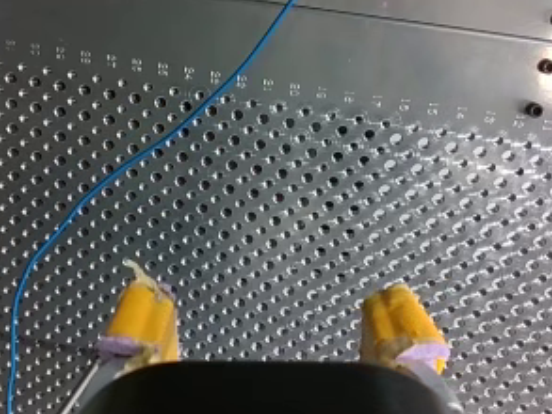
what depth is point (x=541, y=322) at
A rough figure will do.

Along the camera's viewing axis, point (x=541, y=322) is 18 inches out.

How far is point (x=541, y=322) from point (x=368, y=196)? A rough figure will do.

Measured in 3D, the distance from point (x=541, y=322) to point (x=368, y=196) is 7 inches.

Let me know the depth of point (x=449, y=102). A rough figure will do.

Relative to the camera, point (x=449, y=102) sits at a depth of 16 inches.

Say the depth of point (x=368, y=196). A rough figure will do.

Point (x=368, y=196) has a depth from the camera of 17 inches.

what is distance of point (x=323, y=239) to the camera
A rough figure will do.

The estimated depth of point (x=323, y=239) from the camera is 18 inches.

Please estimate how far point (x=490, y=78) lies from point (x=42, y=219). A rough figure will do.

In the real scene, point (x=490, y=78) and point (x=42, y=219) are separated by 15 inches, point to point.

